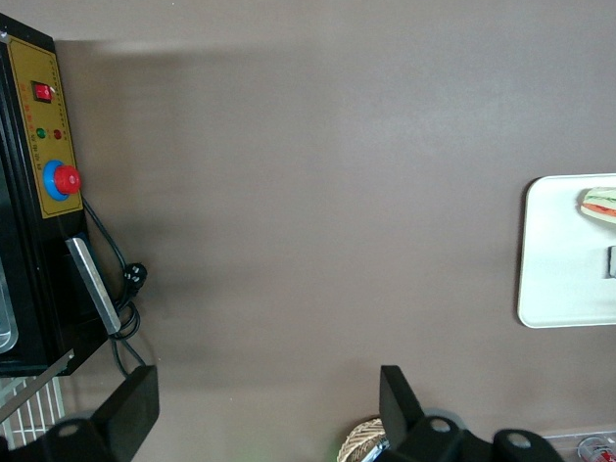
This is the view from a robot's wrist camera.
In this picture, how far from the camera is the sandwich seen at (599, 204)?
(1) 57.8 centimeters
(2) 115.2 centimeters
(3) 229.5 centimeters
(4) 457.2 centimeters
(1) 57.8 centimeters
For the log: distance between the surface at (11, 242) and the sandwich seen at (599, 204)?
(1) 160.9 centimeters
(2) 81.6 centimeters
(2) 81.6 centimeters
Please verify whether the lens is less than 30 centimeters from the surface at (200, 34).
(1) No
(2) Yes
(1) No
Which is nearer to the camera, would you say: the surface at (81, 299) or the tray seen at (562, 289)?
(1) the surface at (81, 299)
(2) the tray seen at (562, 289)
(1) the surface at (81, 299)
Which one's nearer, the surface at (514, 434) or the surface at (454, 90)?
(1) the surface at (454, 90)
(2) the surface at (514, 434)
(2) the surface at (514, 434)
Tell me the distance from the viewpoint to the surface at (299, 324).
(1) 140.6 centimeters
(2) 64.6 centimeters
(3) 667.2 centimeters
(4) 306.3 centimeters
(2) 64.6 centimeters
